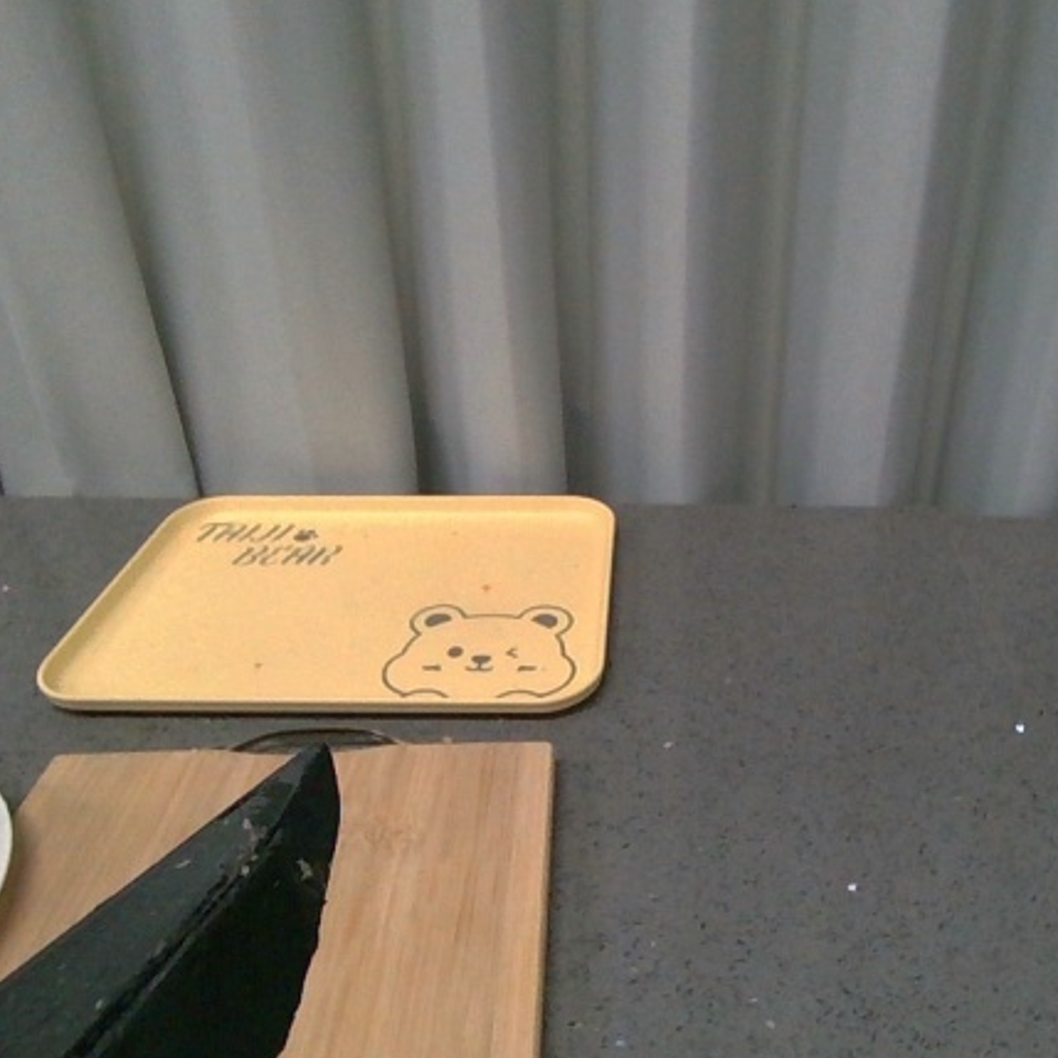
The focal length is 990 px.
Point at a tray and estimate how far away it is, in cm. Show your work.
Location: (274, 605)
Opposite edges: (94, 604), (607, 604)
Span in the image = 607 - 94 = 513 px
True span ≈ 31.1 cm
Depth = focal length × true span / span in the image = 990 × 31.1 / 513 = 60.0 cm
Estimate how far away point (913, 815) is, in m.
0.452
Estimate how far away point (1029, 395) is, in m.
0.691
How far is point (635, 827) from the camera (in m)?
0.447
